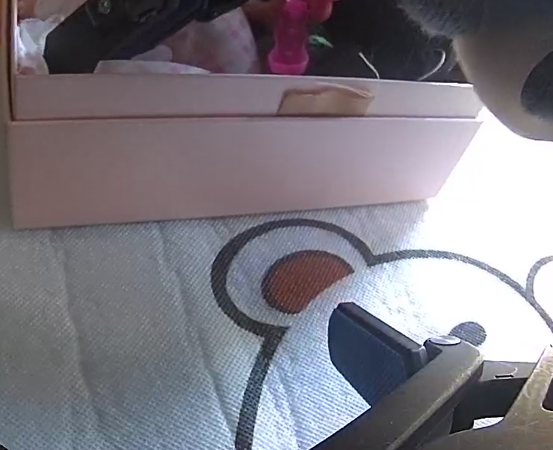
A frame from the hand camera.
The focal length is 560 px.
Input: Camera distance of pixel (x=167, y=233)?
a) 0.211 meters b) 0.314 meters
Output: a) 0.211 meters
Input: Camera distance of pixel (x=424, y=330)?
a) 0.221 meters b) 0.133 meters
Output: a) 0.221 meters
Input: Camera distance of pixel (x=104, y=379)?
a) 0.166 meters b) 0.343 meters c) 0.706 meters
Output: a) 0.166 meters
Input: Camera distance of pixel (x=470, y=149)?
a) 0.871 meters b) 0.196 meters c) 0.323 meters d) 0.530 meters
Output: c) 0.323 meters
